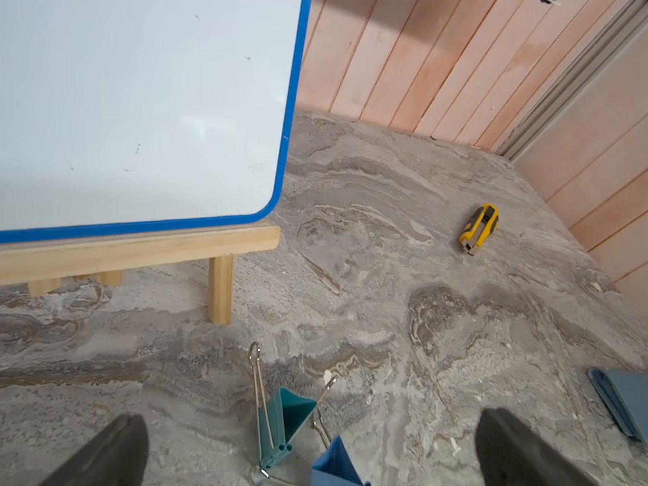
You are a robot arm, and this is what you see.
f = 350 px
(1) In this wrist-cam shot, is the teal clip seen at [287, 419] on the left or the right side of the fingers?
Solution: Left.
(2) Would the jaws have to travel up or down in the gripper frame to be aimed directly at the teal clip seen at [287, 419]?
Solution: Down.
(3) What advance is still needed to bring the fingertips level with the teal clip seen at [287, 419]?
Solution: About 75 mm.
